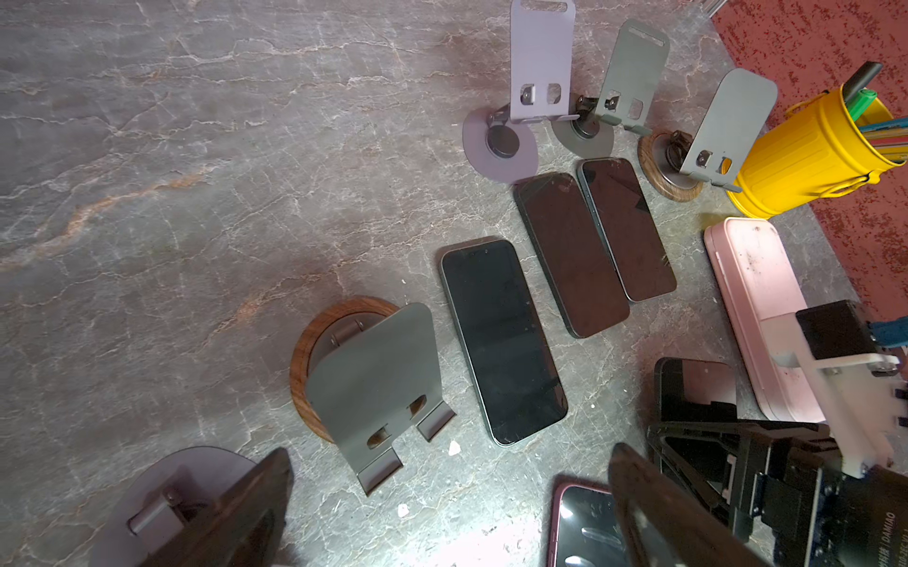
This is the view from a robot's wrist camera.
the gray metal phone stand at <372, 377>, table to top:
9.7 cm
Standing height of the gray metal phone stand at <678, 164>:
9.6 cm
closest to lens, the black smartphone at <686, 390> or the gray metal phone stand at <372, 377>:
The gray metal phone stand
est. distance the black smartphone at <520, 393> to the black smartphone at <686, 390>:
14.3 cm
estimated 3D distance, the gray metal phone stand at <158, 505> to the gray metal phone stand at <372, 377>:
13.1 cm
